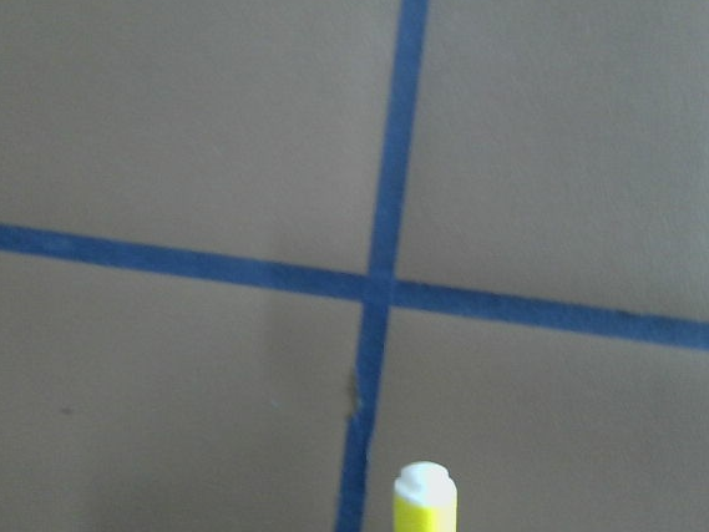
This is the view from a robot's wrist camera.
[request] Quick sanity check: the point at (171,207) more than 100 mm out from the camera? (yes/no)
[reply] Yes.
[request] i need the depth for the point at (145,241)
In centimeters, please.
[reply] 22
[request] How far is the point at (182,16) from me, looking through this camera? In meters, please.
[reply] 0.22
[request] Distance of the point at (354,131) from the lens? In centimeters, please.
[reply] 21
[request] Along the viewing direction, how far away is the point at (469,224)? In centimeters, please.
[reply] 21
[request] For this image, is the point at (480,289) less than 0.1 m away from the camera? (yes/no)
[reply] No.
